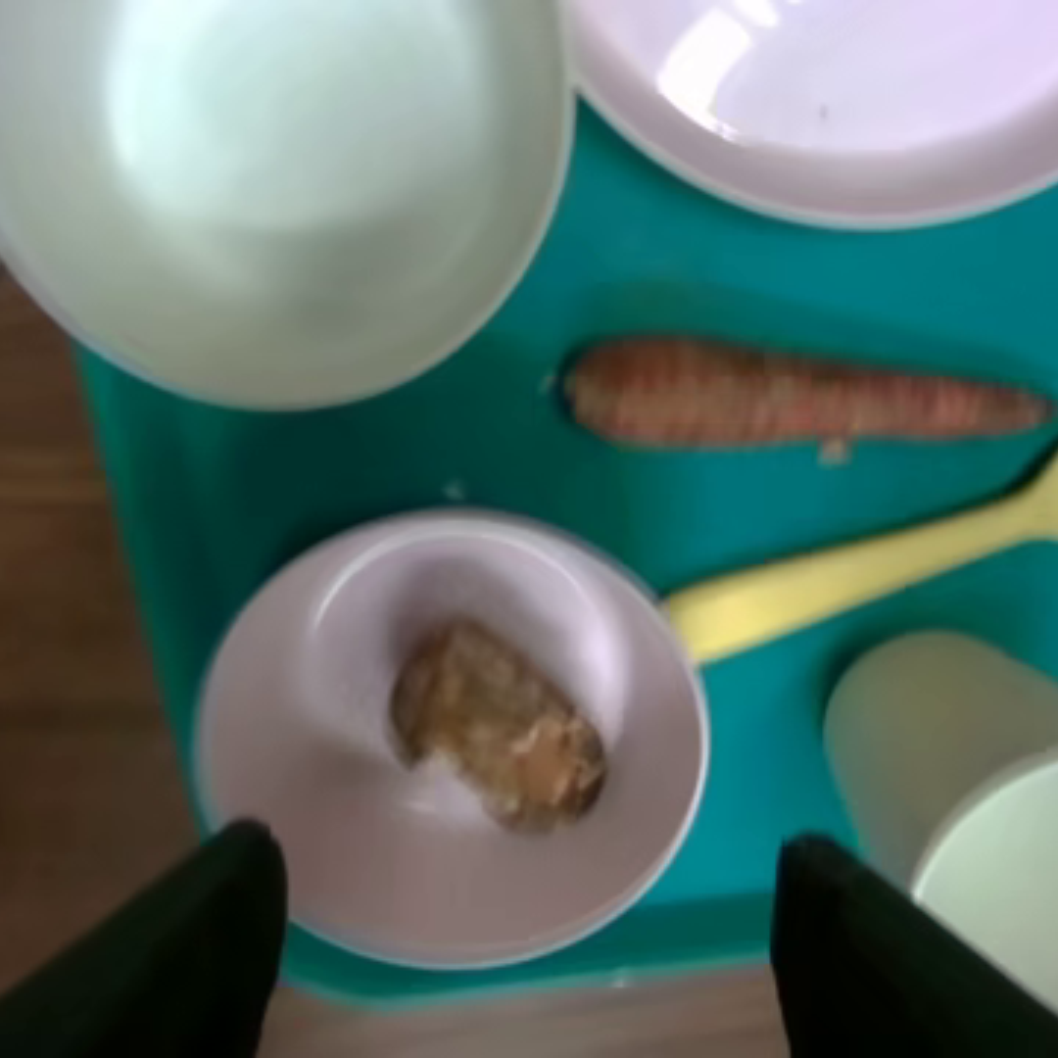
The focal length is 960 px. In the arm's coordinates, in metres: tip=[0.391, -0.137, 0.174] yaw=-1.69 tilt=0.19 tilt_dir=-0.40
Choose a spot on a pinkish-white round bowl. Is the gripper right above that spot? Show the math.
Pinkish-white round bowl: pixel (427, 891)
Going straight down, the gripper lands at: (499, 532)
Error right in the picture ≈ -0.018 m
Error up in the picture ≈ -0.100 m
Picture right, in the arm's axes = (cos(yaw), sin(yaw)) = (cos(-1.69), sin(-1.69)) = (-0.119, -0.993)
Picture up, in the arm's axes = (-sin(yaw), cos(yaw)) = (0.993, -0.119)
Move = error right × picture right + error up × picture up = -0.018 × (-0.119, -0.993) + (-0.100) × (0.993, -0.119) = (-0.097, 0.030) m
Goal = tip + move = (0.391, -0.137) + (-0.097, 0.030) = (0.294, -0.107) m
Length of the move = √((-0.097)² + 0.030²) = 0.102 m
Lined up (within 0.02 m)? 0.102 ≥ 0.02, so no
